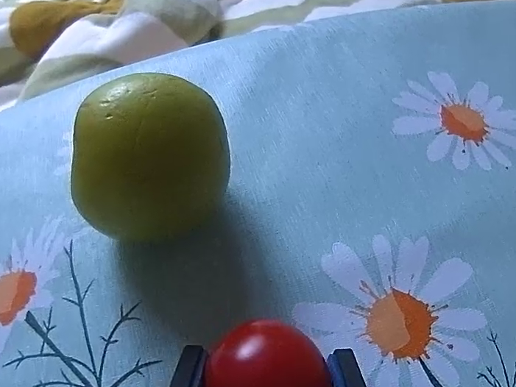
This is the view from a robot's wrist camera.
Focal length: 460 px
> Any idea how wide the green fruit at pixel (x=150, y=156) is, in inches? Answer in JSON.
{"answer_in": 1.8}
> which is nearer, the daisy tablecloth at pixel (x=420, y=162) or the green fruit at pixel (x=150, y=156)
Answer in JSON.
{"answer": "green fruit"}
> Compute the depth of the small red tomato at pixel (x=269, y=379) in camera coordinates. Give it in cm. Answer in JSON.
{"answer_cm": 10.3}
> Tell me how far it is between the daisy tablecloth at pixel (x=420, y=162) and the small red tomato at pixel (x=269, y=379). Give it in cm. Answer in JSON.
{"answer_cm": 10.7}
